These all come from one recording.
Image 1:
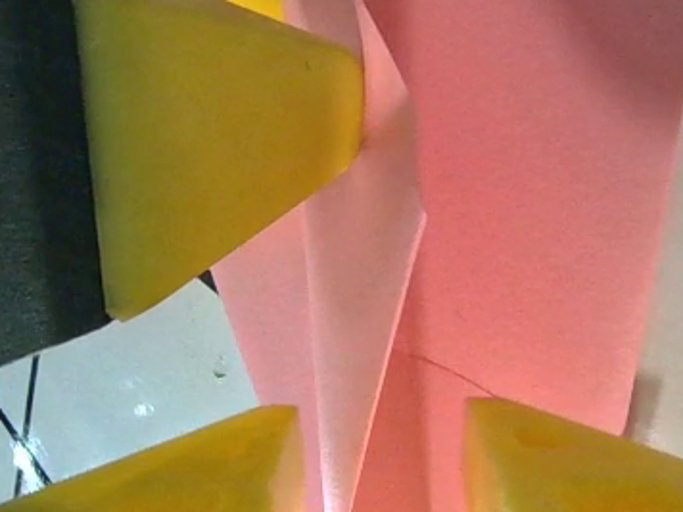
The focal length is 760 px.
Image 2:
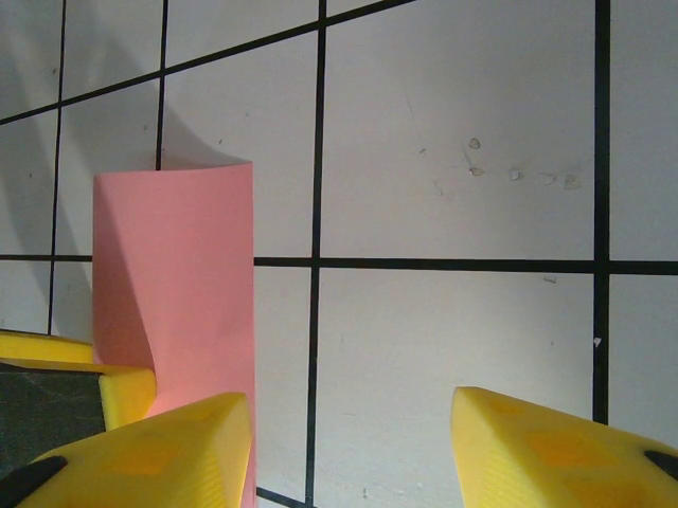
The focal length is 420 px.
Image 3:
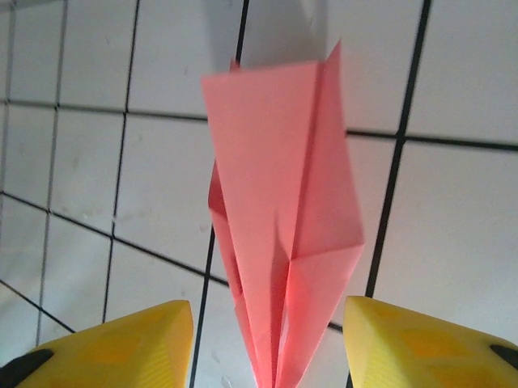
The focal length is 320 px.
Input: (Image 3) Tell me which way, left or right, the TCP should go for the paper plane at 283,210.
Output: right
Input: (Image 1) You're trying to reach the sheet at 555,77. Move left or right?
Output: right
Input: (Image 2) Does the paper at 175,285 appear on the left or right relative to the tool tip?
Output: left
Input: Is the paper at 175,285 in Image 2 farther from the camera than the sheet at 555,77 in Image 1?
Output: yes
